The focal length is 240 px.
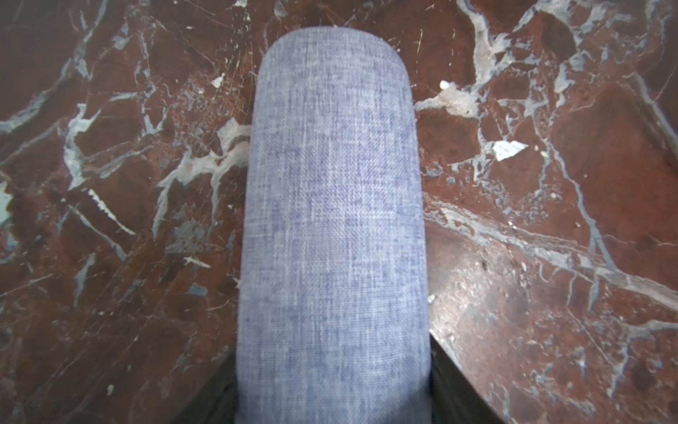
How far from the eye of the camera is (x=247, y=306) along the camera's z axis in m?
0.071

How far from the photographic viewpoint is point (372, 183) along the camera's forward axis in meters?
0.075

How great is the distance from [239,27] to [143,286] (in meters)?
0.133

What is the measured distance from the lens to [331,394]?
6.4 centimetres

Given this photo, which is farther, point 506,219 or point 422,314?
point 506,219

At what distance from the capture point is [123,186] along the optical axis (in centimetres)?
11.5

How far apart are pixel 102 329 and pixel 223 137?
9.6cm

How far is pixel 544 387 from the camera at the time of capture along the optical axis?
0.323 ft

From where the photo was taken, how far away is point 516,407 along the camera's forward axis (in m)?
0.097

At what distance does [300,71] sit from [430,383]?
0.107 meters

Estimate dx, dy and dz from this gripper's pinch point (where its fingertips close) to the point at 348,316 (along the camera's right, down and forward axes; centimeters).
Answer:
(0.3, -2.3, -2.8)

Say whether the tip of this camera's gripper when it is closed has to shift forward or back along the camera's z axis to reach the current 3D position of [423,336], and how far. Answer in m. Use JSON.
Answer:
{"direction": "back", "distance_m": 0.021}

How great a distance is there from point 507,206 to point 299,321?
0.106 metres

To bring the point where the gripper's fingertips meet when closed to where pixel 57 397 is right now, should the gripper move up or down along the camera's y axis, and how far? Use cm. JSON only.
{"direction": "down", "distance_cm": 2.3}

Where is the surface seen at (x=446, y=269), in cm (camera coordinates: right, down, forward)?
(4.9, 2.5, 10.7)

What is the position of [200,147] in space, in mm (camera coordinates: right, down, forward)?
(-69, -30, 118)

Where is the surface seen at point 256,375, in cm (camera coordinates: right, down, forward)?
(-2.3, 4.3, 6.7)

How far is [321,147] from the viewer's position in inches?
2.98

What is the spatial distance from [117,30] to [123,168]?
76mm

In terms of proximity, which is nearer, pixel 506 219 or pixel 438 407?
pixel 438 407

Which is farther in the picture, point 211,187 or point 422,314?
point 211,187

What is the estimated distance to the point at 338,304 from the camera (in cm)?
6.7

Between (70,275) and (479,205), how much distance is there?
191 millimetres

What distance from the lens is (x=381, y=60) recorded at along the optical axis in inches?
3.56

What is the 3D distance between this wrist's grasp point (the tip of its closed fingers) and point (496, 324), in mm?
69
